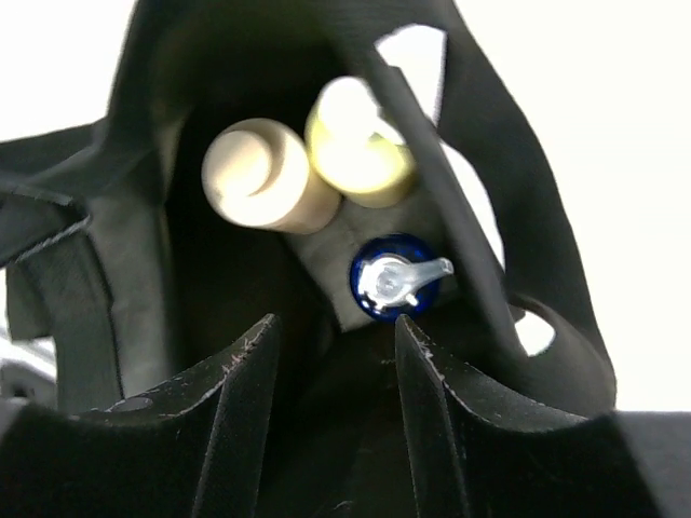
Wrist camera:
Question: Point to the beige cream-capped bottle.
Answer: (260,174)

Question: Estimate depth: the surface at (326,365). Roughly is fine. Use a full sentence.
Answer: Relative to the camera, the surface at (326,365) sits at a depth of 344 millimetres.

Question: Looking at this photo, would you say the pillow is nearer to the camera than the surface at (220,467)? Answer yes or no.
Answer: This photo doesn't show any pillow.

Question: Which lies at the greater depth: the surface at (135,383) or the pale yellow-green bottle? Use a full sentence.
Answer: From the camera's viewpoint, the farther of the surface at (135,383) and the pale yellow-green bottle is the pale yellow-green bottle.

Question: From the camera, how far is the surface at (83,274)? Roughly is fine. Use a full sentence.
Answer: The surface at (83,274) has a depth from the camera of 202 millimetres.

